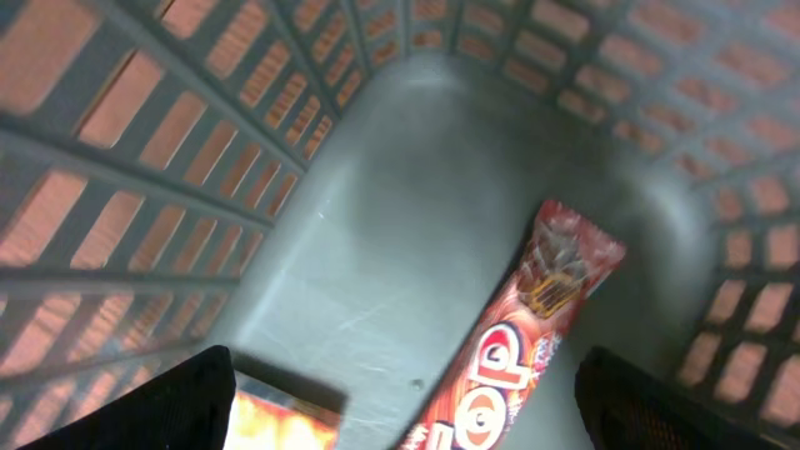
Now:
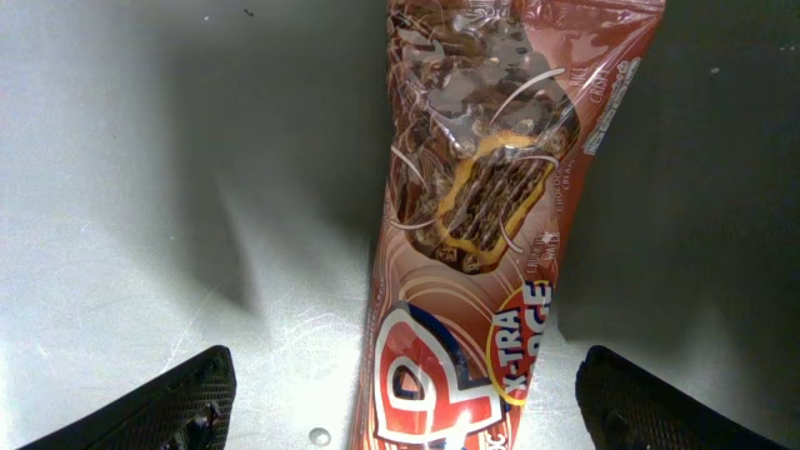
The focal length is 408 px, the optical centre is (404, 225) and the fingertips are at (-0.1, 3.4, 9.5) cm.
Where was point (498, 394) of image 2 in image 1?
[529, 374]
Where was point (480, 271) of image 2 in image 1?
[542, 318]
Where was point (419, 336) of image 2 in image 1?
[507, 337]
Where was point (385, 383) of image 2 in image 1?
[483, 353]
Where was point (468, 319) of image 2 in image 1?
[531, 335]
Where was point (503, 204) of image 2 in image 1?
[557, 297]
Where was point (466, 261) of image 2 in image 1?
[539, 312]
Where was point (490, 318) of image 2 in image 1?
[538, 338]
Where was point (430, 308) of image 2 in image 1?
[516, 327]
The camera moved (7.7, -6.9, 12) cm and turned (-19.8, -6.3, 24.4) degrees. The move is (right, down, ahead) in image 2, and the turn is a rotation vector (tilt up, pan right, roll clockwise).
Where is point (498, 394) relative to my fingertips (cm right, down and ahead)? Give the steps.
Same point in image 1: (529, 374)
Lens distortion: small
Without the rotation = (529, 374) rotated by (19.8, 6.3, -24.4) degrees = (595, 160)
Parallax in y = 160 − 394 = -234 px
Pixels from centre = 160 − 225 = -65 px
Depth = (focal length × move down − pixels from centre × move ahead) ÷ parallax = (408 × (-6.9) − (-65) × 12) ÷ (-234) = (-2815.2 − (-780)) ÷ (-234) = -2035.2 ÷ (-234) = 8.7 cm
Right of the camera = (x − centre x) × depth ÷ focal length = (498 − 404) × 8.7 ÷ 408 = 2.0 cm
Down from the camera = (y − centre y) × depth ÷ focal length = (394 − 225) × 8.7 ÷ 408 = 3.6 cm
Offset = (right, down, depth) − fingertips = (2.0, 3.6, 8.7) − (-0.1, 3.4, 9.5) = (2.1, 0.2, -0.8) cm
Between the fingers? maybe
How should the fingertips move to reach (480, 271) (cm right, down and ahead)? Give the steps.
Same point in image 1: (542, 318)
Lens distortion: small
Without the rotation = (542, 318) rotated by (19.8, 6.3, -24.4) degrees = (592, 101)
Parallax in y = 101 − 271 = -170 px
Pixels from centre = 101 − 225 = -124 px
Depth = (focal length × move down − pixels from centre × move ahead) ÷ parallax = (408 × (-6.9) − (-124) × 12) ÷ (-170) = (-2815.2 − (-1488)) ÷ (-170) = -1327.2 ÷ (-170) = 7.8 cm
Right of the camera = (x − centre x) × depth ÷ focal length = (480 − 404) × 7.8 ÷ 408 = 1.5 cm
Down from the camera = (y − centre y) × depth ÷ focal length = (271 − 225) × 7.8 ÷ 408 = 0.9 cm
Offset = (right, down, depth) − fingertips = (1.5, 0.9, 7.8) − (-0.1, 3.4, 9.5) = (1.6, -2.5, -1.7) cm
Between the fingers? no
